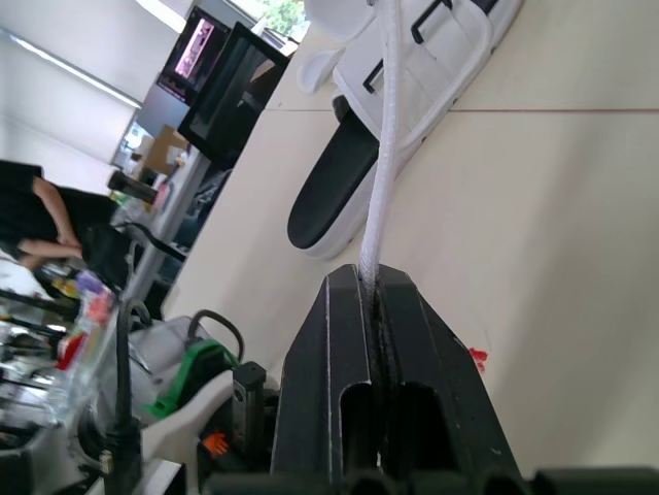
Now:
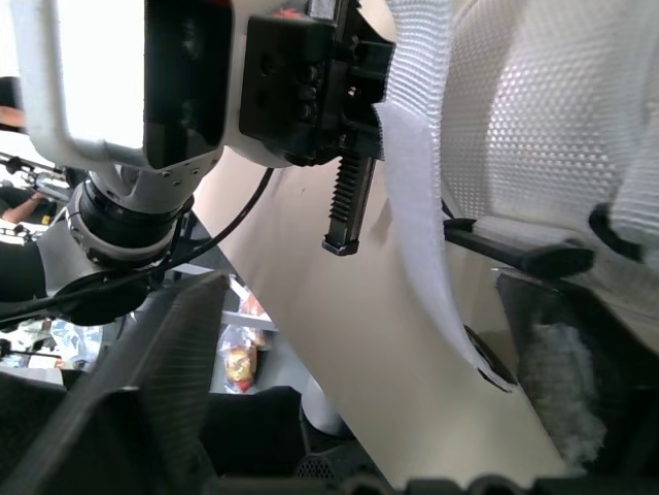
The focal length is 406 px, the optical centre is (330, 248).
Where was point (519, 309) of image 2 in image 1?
on the gripper
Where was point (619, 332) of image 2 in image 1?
on the gripper
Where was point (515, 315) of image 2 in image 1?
on the gripper
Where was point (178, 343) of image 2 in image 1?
on the gripper
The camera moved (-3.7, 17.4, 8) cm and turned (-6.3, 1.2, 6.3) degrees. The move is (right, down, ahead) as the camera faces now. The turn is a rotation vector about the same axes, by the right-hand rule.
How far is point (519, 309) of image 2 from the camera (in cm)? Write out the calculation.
Same point in image 1: it moves with the camera, so can't triangulate
Depth by eye ≈ 8.7 cm
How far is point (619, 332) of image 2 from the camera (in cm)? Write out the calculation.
Same point in image 1: it moves with the camera, so can't triangulate
Depth by eye ≈ 6.5 cm
